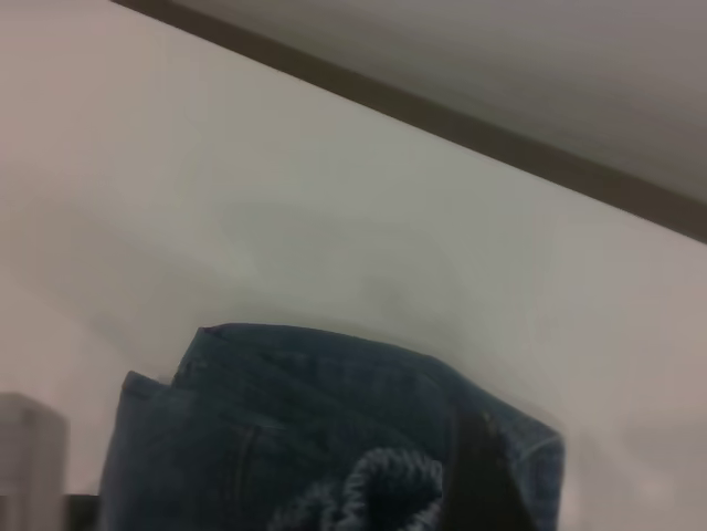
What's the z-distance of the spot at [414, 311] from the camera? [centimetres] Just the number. 43.2
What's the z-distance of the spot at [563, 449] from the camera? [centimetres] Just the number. 38.5
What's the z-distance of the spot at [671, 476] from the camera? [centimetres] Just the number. 36.6
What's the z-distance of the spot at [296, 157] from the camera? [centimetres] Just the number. 48.6
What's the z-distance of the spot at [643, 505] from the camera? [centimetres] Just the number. 36.6
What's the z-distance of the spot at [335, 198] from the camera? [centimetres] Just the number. 47.0
